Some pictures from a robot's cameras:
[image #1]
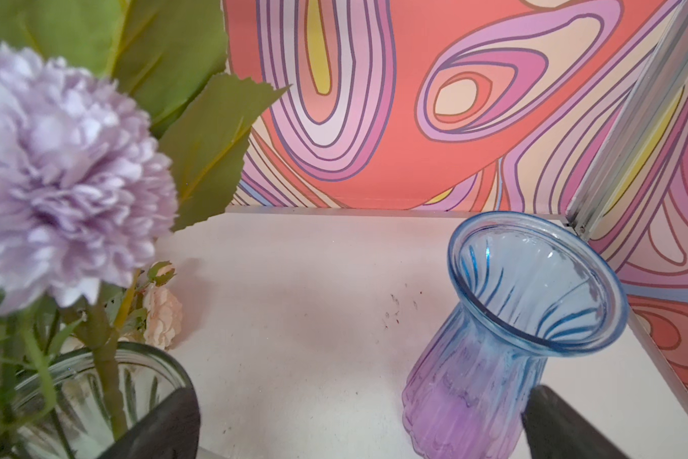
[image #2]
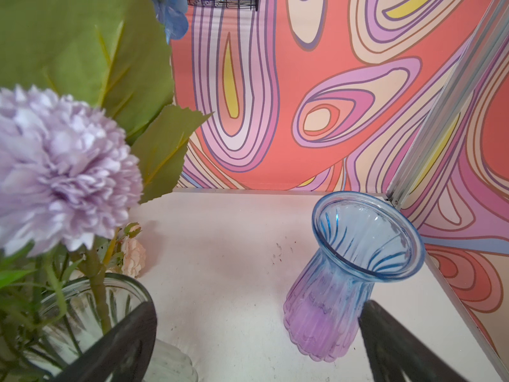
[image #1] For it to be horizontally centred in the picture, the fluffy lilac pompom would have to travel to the right.
